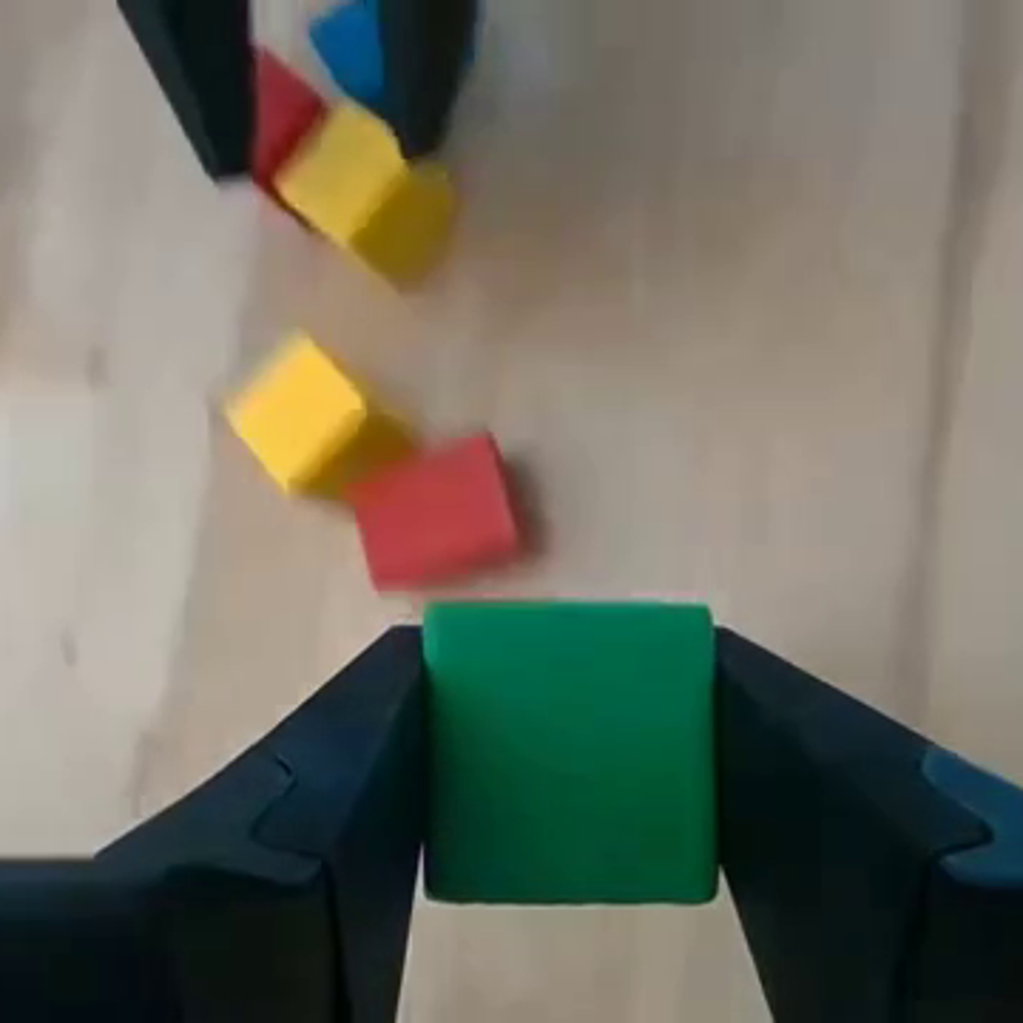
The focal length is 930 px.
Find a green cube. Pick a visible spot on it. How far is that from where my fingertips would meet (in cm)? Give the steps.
Where the fingertips would meet: pixel (549, 681), depth: about 11.0 cm
Green cube: pixel (575, 740), depth: about 9.0 cm
Forward = object depth - fingertip depth = 9.0 - 11.0 = -2.0 cm
Right of the fingertips: about 0.1 cm
Down from the fingertips: about 0.2 cm
Straight-line distance = sqrt(forward^2 + right^2 + down^2) = sqrt((-2.0)^2 + 0.1^2 + 0.2^2) = 2.0 cm
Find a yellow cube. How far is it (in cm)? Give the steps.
Location: (322, 439)
Edge pixels: (256, 376), (362, 475)
Apparent span = sqrt((362 - 256)^2 + (475 - 376)^2) = 145 px
True span: about 3.7 cm
Depth = focal length * true span / apparent span = 930 * 3.7 / 145 = 23.7 cm
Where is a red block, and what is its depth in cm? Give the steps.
Location: (436, 510)
Edge pixels: (362, 540), (507, 492)
Apparent span = sqrt((507 - 362)^2 + (540 - 492)^2) = 153 px
True span: about 3.8 cm
Depth = focal length * true span / apparent span = 930 * 3.8 / 153 = 23.1 cm
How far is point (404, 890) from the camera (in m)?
0.088
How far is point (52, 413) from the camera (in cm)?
29.6
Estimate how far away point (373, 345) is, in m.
0.258
